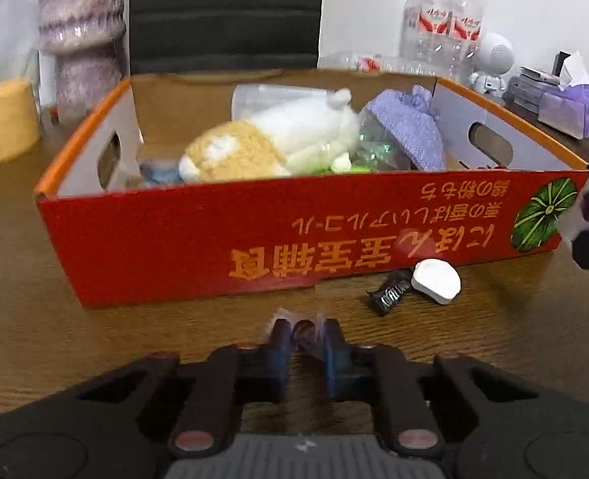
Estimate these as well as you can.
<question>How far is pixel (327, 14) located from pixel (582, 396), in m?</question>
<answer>0.611 meters</answer>
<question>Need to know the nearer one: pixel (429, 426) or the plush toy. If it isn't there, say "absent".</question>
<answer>pixel (429, 426)</answer>
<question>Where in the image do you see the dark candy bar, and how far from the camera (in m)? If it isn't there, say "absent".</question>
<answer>(390, 294), 0.196 meters</answer>
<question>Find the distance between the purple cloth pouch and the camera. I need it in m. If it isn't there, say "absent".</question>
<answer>0.283 meters</answer>
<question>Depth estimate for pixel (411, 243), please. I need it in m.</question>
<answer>0.200 meters</answer>
